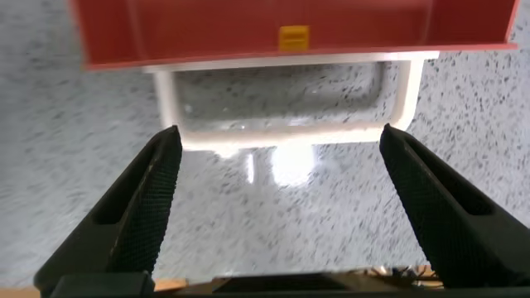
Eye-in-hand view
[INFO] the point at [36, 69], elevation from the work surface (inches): 0.0
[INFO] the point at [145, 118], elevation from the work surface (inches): 0.0
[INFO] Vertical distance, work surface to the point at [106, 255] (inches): 5.4
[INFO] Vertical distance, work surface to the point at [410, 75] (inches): 1.5
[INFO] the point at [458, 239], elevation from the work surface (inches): 5.2
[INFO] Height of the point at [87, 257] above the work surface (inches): 5.4
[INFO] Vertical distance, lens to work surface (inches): 7.5
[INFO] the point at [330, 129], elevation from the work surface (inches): 1.3
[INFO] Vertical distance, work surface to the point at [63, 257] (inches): 5.4
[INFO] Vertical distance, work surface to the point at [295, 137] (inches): 1.4
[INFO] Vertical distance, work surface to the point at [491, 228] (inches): 5.3
